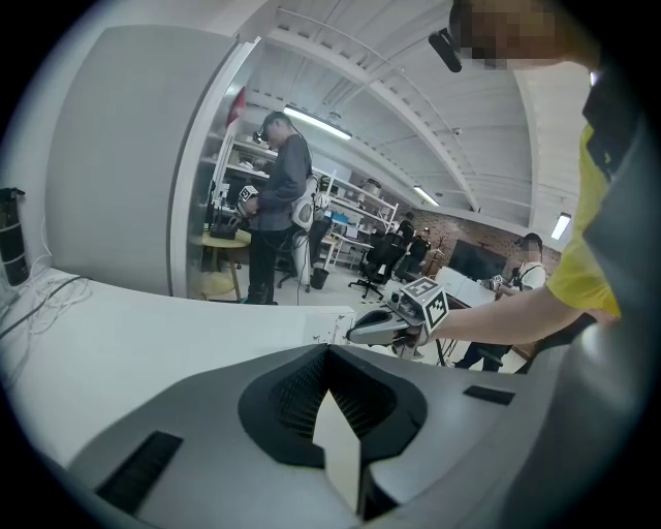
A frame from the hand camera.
**Question:** How much deeper does point (431,206) sit in the image than point (399,177)? No need to be exact. Spell it out.
**Answer:** Fifty-nine centimetres.

**Question:** How much deeper does point (407,186) sit in the image than point (215,330)? No need to be exact. Spell it out.
**Answer:** Three hundred seventy-six centimetres.

**Question:** How much deeper does point (373,297) sit in the image than point (261,273)? No need to be exact. Spell it out.
**Answer:** One hundred seventy-three centimetres.

**Question:** What distance separates point (359,230) from the camera? No need to be exact. Spell it out.
**Answer:** Three hundred sixty-five centimetres.

